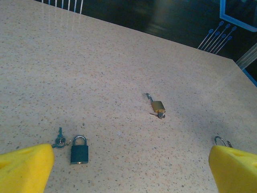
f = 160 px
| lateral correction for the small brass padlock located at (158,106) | Right |
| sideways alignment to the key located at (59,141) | Left by 10.6cm |
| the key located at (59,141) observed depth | 23.2cm |
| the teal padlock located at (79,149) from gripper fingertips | 15.9cm |
